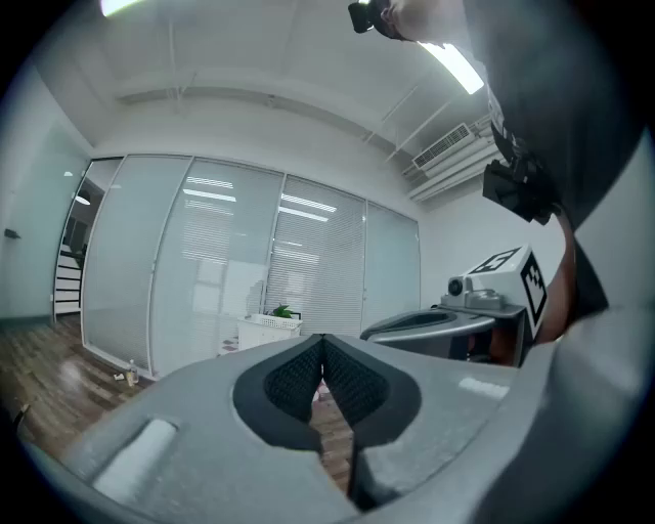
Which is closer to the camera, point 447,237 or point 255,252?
point 255,252

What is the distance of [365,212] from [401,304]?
4.491ft

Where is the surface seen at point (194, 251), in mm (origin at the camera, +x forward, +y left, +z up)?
(1198, 1210, 80)

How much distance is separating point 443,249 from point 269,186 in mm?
2627

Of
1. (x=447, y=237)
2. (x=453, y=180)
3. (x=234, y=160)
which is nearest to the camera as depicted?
(x=234, y=160)

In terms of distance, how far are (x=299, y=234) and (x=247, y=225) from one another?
0.537 metres

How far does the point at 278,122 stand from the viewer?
1.710 m

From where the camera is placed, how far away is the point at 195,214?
123.8cm

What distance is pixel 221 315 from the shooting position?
1.209 meters

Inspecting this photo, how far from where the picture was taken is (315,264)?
63.67 inches

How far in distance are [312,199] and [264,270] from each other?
974 millimetres

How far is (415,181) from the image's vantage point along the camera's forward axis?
2.505 metres

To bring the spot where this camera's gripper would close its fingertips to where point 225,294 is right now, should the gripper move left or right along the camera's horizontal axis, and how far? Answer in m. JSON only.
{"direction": "left", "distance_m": 0.909}

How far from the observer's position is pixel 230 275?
51.06 inches

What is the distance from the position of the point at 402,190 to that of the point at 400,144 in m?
0.763

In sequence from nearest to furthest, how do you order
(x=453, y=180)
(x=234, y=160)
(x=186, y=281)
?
(x=186, y=281) < (x=234, y=160) < (x=453, y=180)

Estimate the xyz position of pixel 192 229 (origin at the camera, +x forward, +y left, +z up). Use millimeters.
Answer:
(1211, 1266, 290)

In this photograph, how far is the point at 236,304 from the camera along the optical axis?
1.277 meters

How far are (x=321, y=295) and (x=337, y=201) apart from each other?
114.9 cm

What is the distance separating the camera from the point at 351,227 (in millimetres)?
1860

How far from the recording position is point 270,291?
55.44 inches

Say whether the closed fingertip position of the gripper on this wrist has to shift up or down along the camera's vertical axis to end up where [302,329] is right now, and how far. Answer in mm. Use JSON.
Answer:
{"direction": "down", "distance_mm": 638}

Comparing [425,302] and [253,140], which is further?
[425,302]

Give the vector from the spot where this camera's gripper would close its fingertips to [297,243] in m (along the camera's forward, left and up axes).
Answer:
(1.469, 0.290, 0.228)

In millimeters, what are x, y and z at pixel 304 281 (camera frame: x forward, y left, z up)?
(1545, 203, -224)

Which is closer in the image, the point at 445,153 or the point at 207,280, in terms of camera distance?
the point at 207,280

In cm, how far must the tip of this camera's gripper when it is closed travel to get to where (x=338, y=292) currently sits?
158.7
